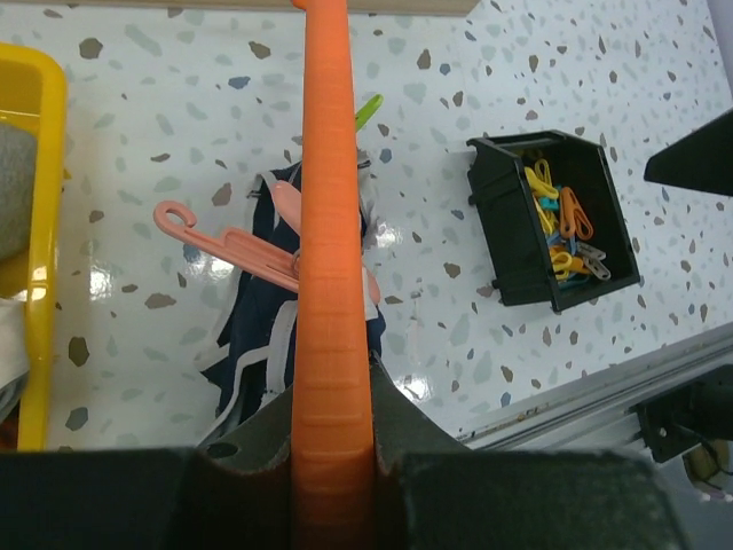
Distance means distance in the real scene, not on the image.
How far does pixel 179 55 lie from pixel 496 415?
1.418 ft

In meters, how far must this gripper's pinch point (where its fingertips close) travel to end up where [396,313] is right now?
0.265

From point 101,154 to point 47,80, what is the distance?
6.8 cm

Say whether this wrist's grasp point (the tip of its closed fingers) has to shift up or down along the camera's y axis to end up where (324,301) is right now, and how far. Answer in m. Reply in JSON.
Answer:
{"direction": "up", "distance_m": 0.020}

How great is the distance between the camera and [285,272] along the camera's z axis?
15.4 cm

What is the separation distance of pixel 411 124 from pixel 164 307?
28.7cm

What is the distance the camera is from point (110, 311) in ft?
1.047

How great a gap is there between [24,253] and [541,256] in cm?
39.0

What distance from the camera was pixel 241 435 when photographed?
0.257 ft

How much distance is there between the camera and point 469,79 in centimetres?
48.7

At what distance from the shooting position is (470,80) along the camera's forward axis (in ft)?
1.600

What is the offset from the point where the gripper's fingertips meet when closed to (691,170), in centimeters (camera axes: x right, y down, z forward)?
(17.0, -8.0, 7.7)

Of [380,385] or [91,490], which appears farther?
[380,385]

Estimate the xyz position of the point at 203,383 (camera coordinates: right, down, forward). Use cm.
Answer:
(-12.9, 7.9, 33.7)

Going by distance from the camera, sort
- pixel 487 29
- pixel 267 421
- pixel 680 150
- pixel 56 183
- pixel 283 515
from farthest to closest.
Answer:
pixel 487 29
pixel 56 183
pixel 680 150
pixel 267 421
pixel 283 515

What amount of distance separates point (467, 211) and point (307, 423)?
1.356 feet

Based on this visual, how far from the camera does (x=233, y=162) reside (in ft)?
1.214

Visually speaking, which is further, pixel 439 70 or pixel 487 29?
pixel 487 29

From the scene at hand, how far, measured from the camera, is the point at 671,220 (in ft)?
1.963

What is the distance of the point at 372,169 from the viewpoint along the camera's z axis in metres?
0.423

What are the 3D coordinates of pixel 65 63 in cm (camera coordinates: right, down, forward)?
(-23.0, -16.1, 33.0)

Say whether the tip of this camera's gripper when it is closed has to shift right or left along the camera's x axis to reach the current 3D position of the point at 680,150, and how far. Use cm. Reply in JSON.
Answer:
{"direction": "right", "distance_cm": 16.4}

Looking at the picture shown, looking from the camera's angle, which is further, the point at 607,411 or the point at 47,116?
the point at 607,411

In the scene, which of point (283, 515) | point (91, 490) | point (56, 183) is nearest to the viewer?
point (91, 490)

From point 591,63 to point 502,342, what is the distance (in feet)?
1.303

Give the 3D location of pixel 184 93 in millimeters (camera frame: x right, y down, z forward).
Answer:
(-154, -151, 362)

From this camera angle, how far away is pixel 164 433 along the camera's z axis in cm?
32.2
